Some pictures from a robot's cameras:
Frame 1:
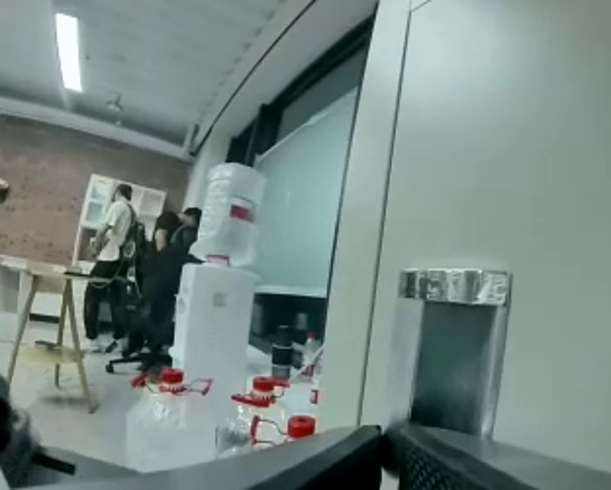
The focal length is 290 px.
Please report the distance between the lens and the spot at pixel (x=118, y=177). 377 cm
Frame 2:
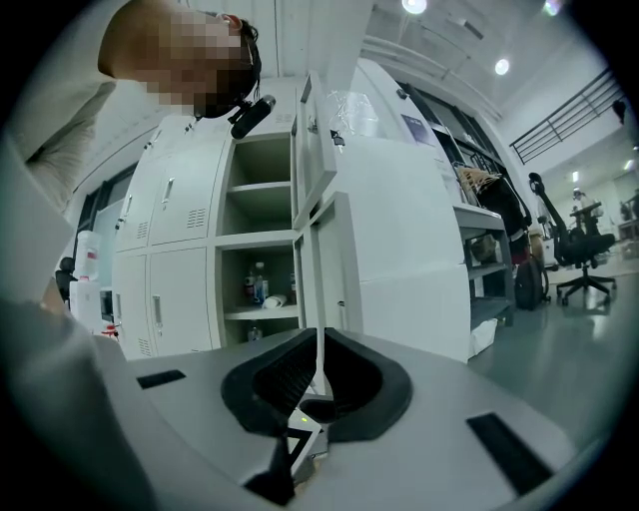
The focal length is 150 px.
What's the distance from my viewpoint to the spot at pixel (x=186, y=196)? 41 cm
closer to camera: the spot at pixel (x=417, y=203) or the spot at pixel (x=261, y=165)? the spot at pixel (x=417, y=203)
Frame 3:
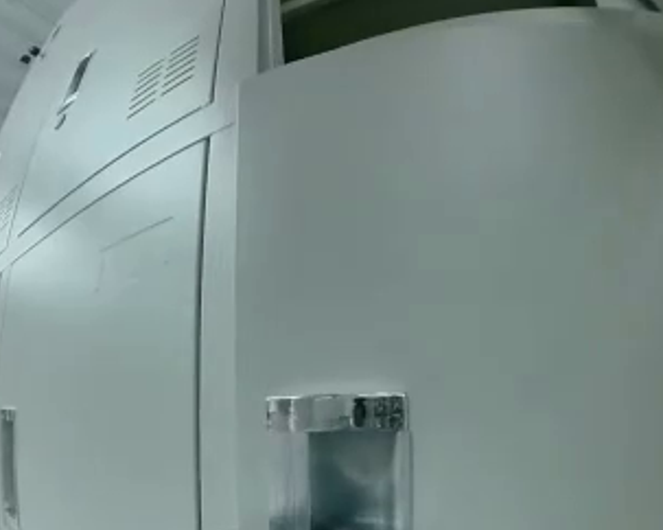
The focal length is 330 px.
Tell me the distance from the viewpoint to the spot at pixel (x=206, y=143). 18 cm
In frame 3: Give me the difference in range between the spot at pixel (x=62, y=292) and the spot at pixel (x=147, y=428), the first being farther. 6 cm
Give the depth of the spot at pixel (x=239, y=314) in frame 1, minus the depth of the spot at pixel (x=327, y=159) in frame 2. 110 cm
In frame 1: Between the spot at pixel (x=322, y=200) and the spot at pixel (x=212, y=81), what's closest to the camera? the spot at pixel (x=322, y=200)
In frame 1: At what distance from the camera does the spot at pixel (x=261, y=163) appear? 277 cm
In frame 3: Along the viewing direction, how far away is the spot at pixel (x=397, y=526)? 8 cm
